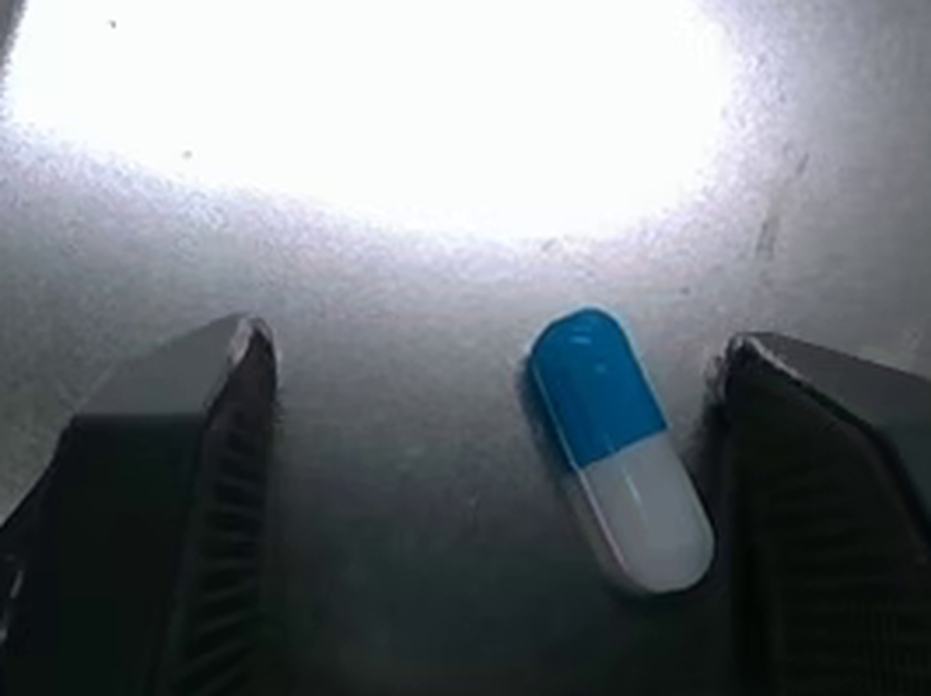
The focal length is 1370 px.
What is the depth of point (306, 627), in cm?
10.2
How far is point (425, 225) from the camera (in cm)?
10.9
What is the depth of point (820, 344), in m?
0.108
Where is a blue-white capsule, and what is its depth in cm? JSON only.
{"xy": [631, 491], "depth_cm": 10.2}
